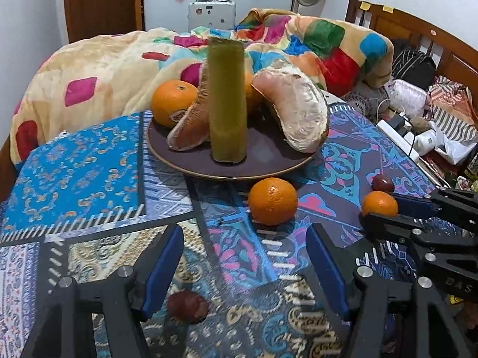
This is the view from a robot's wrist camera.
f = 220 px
(1) is the larger orange over 1 cm wide
Solution: yes
(2) how far apart the colourful blanket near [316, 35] and the upright green cylinder near [227, 99]
[centimetres] Digits only.
Solution: 67.6
(3) Checking: how far is the larger orange from my camera right now? [centimetres] Digits only.
Solution: 15.1
